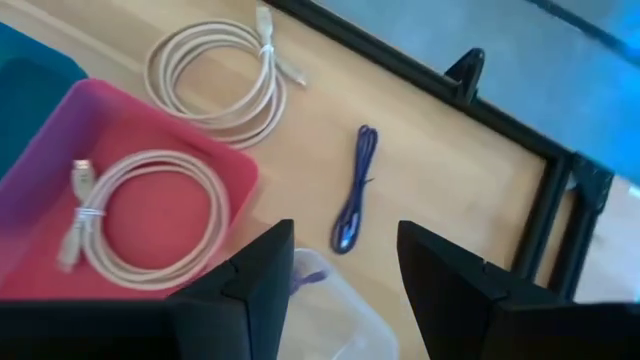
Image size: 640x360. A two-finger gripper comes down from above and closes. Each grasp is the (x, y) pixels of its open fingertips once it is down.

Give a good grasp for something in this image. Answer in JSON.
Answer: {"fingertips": [[280, 271], [344, 260]]}

